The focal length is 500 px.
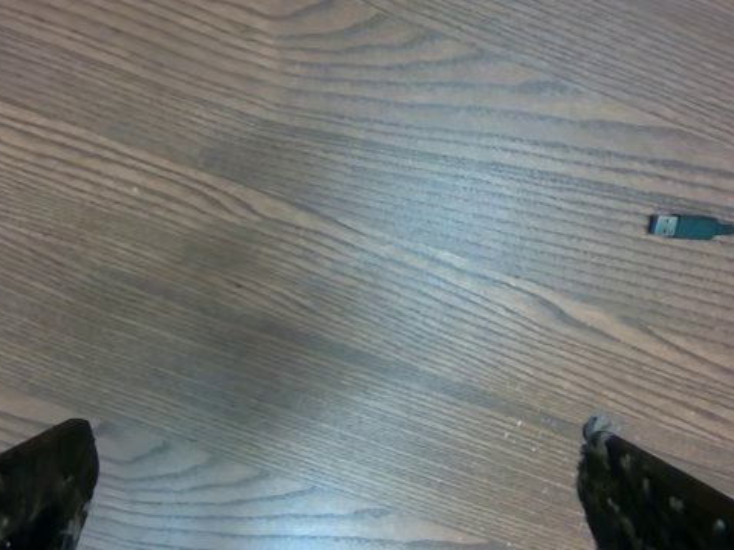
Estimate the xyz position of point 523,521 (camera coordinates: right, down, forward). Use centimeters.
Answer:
(10.0, 15.8, 32.0)

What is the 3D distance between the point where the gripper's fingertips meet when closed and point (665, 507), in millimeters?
53

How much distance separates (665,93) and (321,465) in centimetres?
30.9

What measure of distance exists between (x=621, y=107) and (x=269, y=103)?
0.211 m

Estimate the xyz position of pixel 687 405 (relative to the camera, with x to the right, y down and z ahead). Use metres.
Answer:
(0.204, 0.083, 0.323)

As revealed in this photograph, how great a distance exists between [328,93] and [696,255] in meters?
0.248

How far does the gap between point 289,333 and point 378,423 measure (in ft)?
0.257

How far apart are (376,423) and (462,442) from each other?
0.181ft

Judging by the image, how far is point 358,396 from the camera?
30.5 cm

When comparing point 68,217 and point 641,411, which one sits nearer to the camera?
point 68,217

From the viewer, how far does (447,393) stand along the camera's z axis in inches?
12.19

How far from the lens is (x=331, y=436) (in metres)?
0.306

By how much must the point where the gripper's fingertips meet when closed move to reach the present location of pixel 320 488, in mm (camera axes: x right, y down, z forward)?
(-24, 99, 213)

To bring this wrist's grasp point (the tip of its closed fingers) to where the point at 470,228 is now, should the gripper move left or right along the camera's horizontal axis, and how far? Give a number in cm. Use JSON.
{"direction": "right", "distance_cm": 6.7}

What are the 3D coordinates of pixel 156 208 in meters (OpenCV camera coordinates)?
(-0.124, -0.039, 0.287)

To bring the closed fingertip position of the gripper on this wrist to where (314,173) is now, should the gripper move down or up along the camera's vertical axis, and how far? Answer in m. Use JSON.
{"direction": "up", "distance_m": 0.094}

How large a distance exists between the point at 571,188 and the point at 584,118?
0.043m

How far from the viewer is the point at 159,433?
0.297 meters

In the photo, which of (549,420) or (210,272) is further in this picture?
(549,420)

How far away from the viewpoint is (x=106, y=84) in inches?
11.01

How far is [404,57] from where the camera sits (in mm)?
292

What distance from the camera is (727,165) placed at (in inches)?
12.32

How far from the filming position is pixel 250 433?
30.2 centimetres

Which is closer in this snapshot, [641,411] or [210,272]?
[210,272]

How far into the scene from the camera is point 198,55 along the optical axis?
0.927 feet
